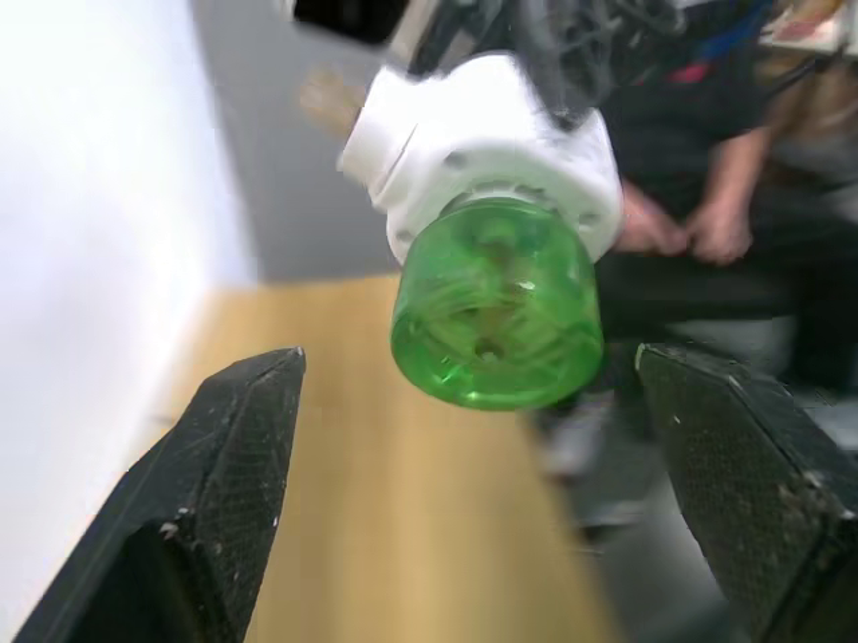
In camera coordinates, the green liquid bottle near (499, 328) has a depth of 11 centimetres.
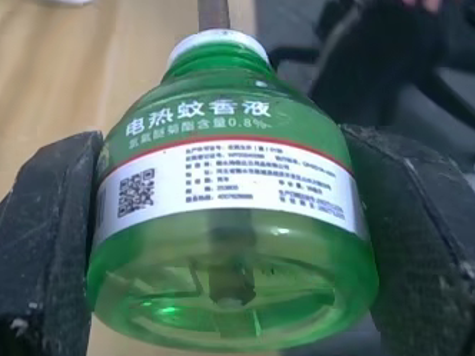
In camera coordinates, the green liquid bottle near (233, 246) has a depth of 6 centimetres.
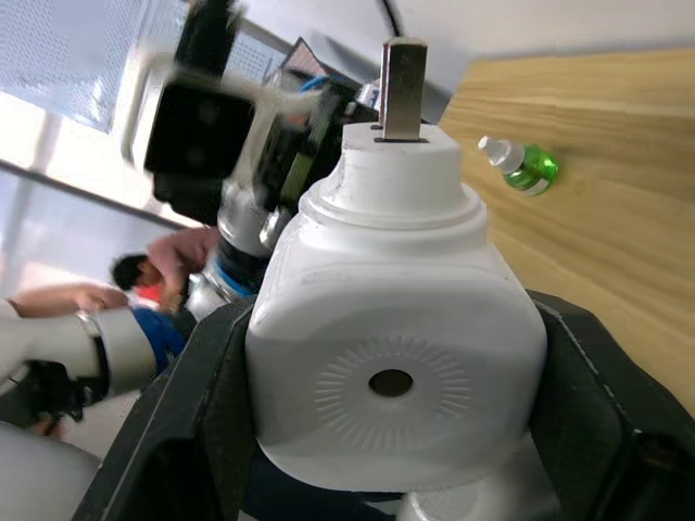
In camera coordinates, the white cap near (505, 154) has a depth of 39 centimetres.
